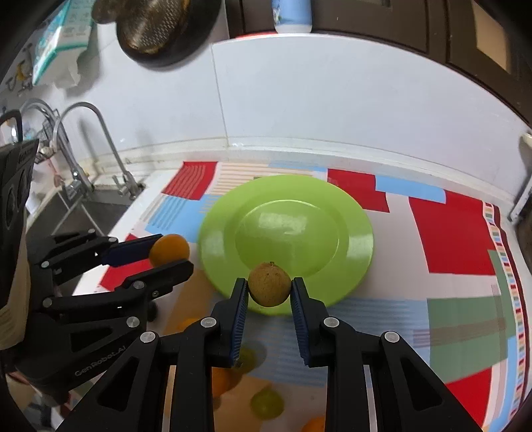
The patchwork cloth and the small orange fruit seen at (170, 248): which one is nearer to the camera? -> The small orange fruit is closer to the camera.
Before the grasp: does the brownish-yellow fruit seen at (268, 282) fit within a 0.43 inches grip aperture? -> No
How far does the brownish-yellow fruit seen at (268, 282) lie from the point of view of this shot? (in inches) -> Around 4.0 inches.
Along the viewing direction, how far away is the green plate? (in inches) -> Around 10.6 inches.
